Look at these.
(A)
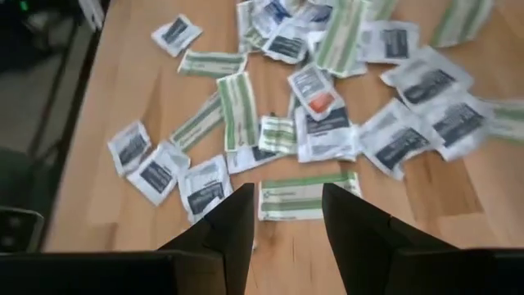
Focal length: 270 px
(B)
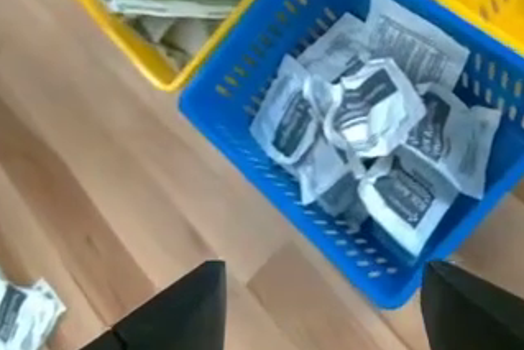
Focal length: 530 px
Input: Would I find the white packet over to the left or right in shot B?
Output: right
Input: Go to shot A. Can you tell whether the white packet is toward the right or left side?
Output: left
